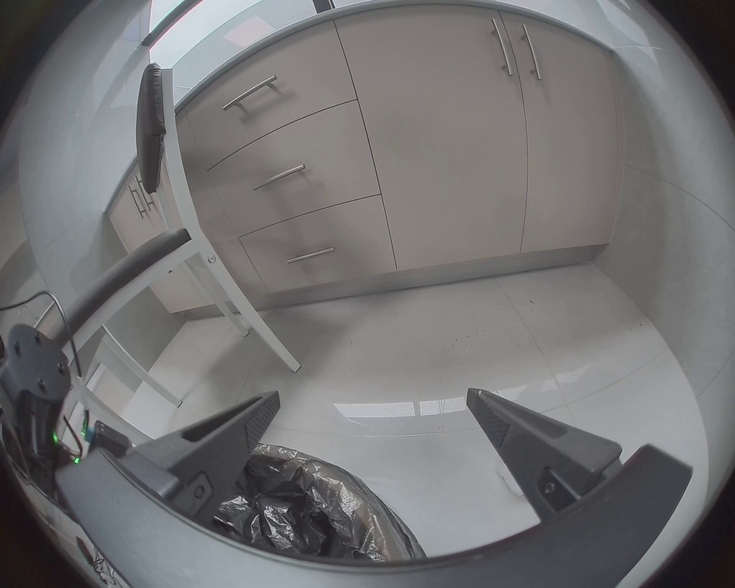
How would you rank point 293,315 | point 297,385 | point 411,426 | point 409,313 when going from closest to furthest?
point 411,426, point 297,385, point 409,313, point 293,315

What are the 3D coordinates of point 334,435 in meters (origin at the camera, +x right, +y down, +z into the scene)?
(-0.070, 0.294, 0.354)

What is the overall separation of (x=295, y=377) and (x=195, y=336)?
0.710 meters

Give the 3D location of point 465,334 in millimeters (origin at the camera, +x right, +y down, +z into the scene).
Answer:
(252, 105, 474)

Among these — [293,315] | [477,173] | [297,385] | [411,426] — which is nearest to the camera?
[411,426]

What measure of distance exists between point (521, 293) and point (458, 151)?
450mm

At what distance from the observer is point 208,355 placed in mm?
643

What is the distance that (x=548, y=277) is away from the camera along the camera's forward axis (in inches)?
21.12

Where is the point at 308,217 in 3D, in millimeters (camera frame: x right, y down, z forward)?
(-158, -200, 492)

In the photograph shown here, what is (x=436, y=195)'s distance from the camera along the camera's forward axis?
0.430 metres

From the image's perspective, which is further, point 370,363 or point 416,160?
point 370,363

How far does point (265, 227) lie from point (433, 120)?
508mm

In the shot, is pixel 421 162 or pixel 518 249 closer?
pixel 421 162

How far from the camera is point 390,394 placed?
0.402 meters

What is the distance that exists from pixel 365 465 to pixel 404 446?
0.082 meters

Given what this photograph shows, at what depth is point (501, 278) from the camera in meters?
0.601

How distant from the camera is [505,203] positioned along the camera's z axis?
16.40 inches

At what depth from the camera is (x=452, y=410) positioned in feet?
1.109

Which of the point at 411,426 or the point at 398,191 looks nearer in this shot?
the point at 411,426

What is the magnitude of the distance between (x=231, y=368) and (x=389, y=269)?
0.622 metres

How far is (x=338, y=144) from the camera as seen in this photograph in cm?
37.7

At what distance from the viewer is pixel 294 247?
55.1 centimetres

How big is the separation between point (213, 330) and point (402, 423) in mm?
915
